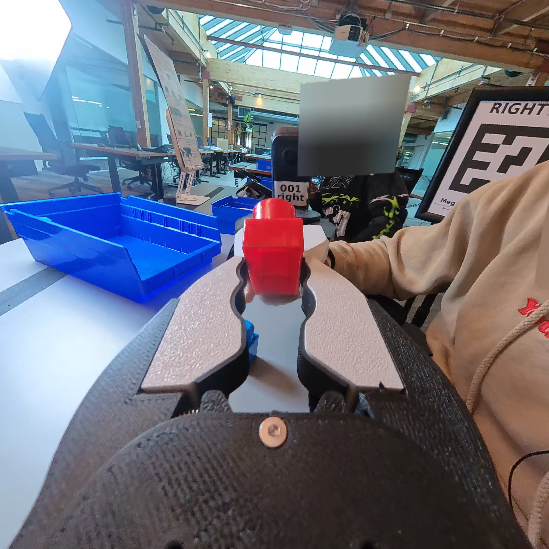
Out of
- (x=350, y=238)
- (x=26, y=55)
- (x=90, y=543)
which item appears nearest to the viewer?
(x=90, y=543)

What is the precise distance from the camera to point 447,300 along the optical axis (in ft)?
1.149

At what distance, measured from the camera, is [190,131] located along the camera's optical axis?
1.133 m

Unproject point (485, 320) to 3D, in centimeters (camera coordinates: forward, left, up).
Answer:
(25.7, -23.6, -5.1)

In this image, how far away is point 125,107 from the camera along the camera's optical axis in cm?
486.0

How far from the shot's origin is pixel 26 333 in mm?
287

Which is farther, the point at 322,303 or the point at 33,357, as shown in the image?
the point at 33,357

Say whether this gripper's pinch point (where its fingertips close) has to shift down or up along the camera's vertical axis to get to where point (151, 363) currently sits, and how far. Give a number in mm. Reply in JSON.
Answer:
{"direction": "down", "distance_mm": 35}

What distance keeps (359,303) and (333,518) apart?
2.59 inches

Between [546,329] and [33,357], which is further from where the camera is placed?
[33,357]

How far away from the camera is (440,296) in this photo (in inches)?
37.18

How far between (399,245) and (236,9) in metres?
5.495

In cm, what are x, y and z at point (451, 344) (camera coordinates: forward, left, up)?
(32.6, -25.1, -9.9)

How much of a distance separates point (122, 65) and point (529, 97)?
667.4 centimetres

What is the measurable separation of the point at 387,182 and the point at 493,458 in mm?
1142

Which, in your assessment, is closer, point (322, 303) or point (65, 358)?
point (322, 303)

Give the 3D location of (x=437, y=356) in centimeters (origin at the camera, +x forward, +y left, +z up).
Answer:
(32.0, -22.6, -11.4)

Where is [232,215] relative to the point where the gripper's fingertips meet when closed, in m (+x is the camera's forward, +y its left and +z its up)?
(0.590, 0.135, 0.179)

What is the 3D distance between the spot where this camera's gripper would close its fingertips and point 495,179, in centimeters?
70.6

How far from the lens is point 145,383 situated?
6.3 cm

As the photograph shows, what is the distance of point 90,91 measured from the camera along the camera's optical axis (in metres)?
4.592

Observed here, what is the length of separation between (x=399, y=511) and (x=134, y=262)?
0.538m

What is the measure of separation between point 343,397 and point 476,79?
7209mm

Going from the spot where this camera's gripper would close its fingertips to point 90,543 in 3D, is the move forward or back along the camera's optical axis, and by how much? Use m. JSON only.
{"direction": "back", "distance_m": 0.108}

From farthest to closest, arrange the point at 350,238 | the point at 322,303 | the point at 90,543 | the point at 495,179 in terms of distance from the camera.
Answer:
1. the point at 350,238
2. the point at 495,179
3. the point at 322,303
4. the point at 90,543

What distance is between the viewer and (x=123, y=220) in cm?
56.9

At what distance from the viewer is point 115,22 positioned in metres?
4.293
